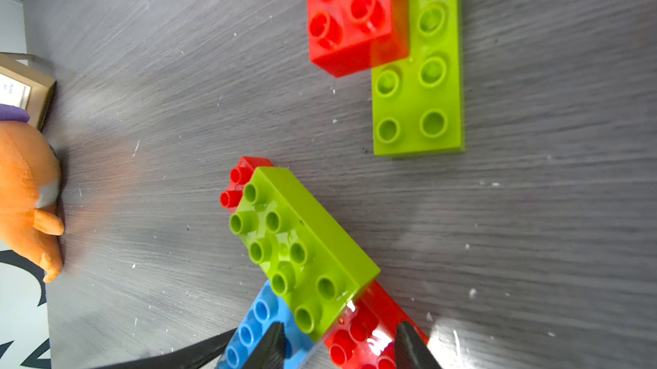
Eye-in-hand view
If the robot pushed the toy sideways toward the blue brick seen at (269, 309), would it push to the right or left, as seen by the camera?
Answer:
left
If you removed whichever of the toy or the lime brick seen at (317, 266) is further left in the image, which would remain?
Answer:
the toy
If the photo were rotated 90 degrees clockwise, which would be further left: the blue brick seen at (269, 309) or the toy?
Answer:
the blue brick
